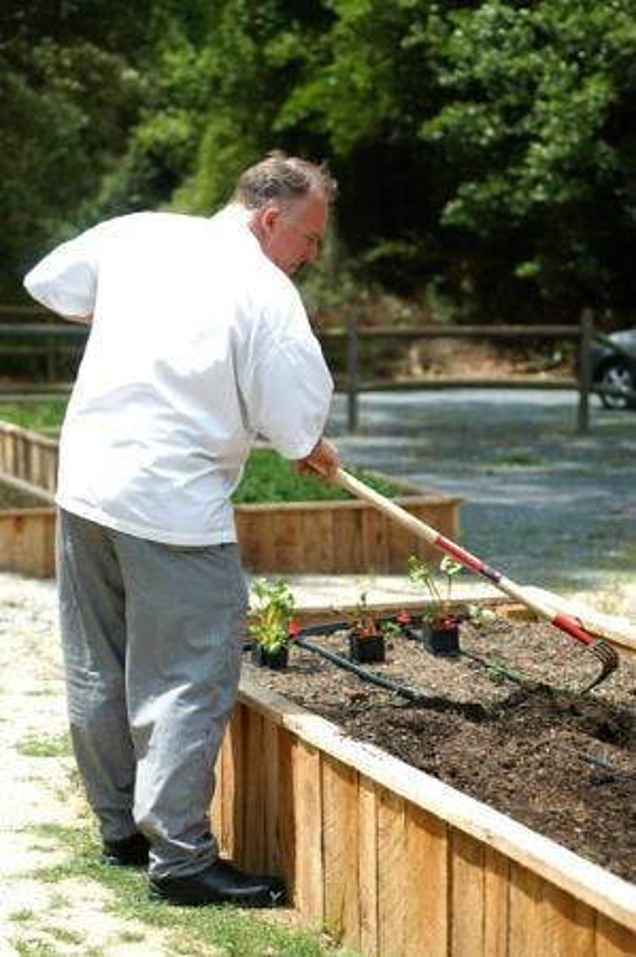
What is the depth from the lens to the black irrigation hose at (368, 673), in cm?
871.7
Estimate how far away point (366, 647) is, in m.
9.099
